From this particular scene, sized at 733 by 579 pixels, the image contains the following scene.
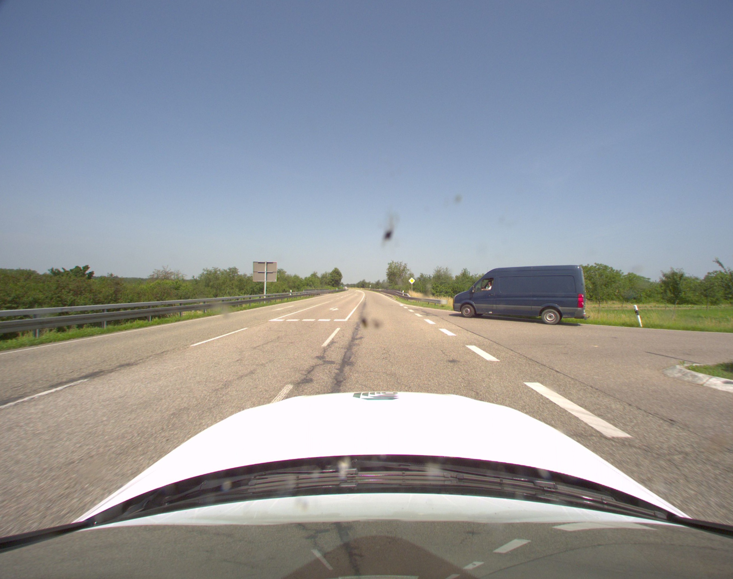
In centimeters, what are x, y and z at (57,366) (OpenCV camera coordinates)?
(-603, 148, 527)

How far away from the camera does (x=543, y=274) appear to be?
12.2m

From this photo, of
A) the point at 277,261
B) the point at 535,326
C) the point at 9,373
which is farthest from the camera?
the point at 277,261

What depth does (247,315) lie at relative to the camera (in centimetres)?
1414

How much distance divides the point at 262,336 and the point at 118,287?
33974mm

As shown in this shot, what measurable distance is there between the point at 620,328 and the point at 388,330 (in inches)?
349

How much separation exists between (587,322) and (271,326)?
44.7ft

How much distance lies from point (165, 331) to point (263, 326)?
3.00m

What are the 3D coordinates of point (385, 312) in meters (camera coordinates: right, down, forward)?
(0.76, 1.35, 15.16)

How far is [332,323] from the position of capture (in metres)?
10.9

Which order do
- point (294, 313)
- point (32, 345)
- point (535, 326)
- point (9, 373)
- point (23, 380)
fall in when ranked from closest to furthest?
point (23, 380), point (9, 373), point (32, 345), point (535, 326), point (294, 313)

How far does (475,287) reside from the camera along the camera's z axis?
551 inches

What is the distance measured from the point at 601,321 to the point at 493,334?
8.60 meters

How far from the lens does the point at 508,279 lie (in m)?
13.1

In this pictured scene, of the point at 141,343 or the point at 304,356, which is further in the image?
the point at 141,343

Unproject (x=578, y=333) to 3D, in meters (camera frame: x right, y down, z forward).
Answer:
(6.78, 1.46, 8.98)

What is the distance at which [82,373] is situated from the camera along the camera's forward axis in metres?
4.69

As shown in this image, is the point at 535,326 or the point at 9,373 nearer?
the point at 9,373

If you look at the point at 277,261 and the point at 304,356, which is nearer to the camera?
the point at 304,356

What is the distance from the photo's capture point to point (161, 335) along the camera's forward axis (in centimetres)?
838

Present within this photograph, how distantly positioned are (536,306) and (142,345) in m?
14.3

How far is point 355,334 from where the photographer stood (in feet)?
28.3

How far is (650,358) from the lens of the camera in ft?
18.9
